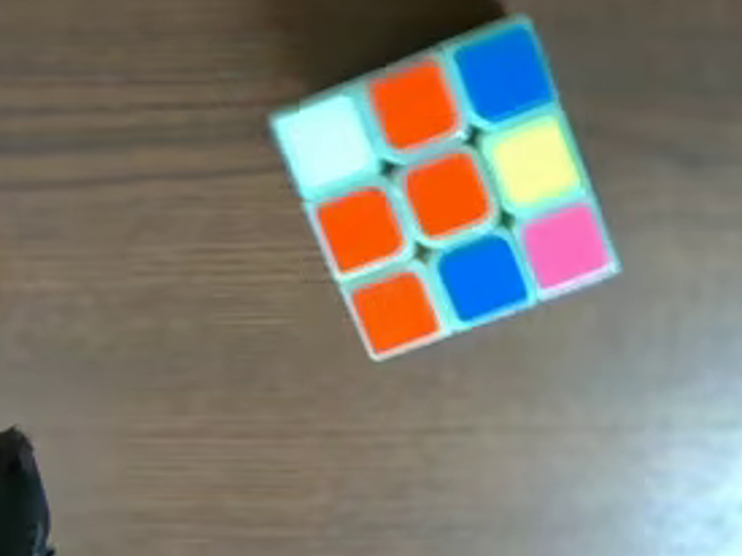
The photo places the cube at a depth of 17.7 cm.
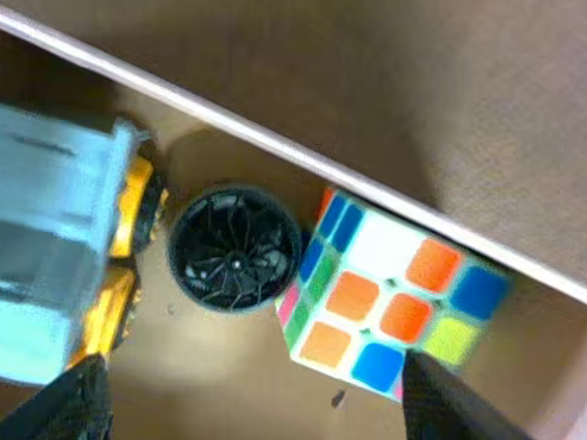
The photo places the colour cube at a depth of 14.8 cm.
